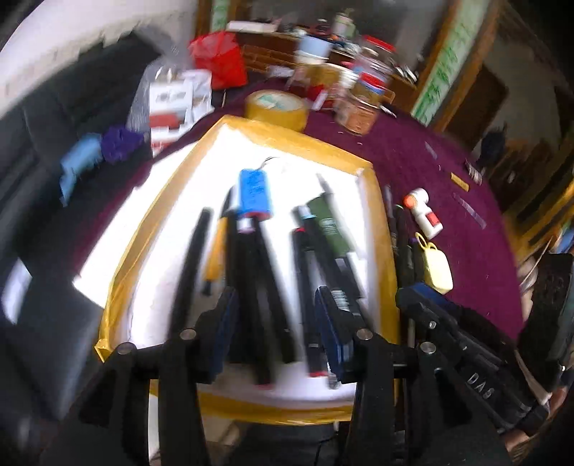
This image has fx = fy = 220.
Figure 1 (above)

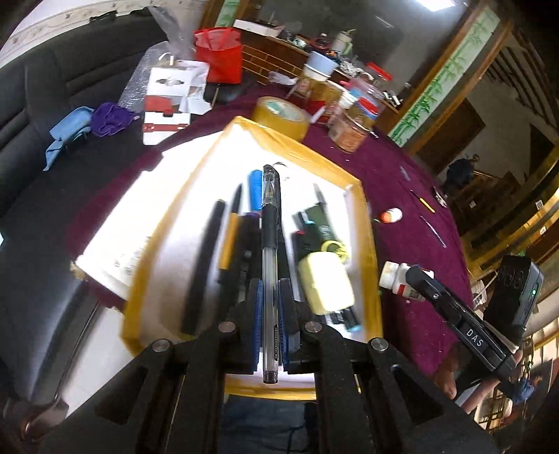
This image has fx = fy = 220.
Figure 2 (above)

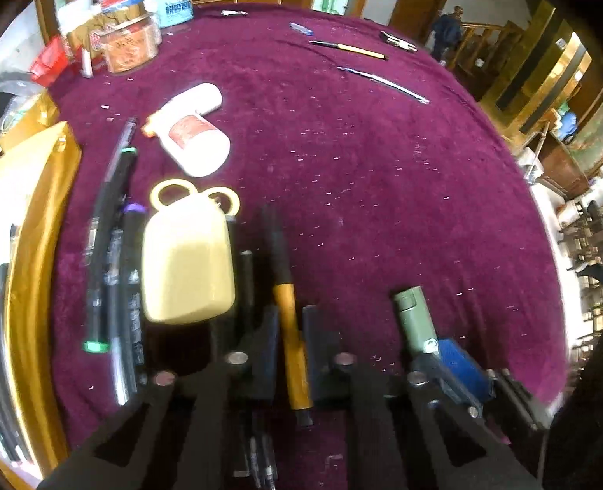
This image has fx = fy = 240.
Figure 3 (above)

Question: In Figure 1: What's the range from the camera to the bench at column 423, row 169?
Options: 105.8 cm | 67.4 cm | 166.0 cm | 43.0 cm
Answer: 43.0 cm

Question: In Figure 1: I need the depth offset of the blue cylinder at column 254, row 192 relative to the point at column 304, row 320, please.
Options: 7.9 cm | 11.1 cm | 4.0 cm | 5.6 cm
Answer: 5.6 cm

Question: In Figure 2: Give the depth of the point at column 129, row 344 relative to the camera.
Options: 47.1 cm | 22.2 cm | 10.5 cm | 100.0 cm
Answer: 10.5 cm

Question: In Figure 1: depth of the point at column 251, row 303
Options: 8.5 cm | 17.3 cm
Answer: 17.3 cm

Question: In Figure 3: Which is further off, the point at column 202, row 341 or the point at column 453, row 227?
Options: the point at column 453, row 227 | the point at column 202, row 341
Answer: the point at column 453, row 227

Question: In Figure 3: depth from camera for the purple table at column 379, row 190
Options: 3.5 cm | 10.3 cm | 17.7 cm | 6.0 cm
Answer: 17.7 cm

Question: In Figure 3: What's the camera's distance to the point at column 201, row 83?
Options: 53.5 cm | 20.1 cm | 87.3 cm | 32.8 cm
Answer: 20.1 cm

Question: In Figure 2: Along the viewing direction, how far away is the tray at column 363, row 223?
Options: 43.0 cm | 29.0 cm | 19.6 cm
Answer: 29.0 cm

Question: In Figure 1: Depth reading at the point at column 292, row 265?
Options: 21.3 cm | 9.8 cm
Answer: 21.3 cm

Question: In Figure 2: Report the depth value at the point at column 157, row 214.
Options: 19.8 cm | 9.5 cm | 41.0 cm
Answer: 19.8 cm

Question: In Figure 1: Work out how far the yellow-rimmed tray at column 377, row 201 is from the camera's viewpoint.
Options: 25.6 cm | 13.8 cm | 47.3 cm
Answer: 25.6 cm

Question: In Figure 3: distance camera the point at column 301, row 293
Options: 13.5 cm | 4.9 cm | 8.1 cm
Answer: 13.5 cm

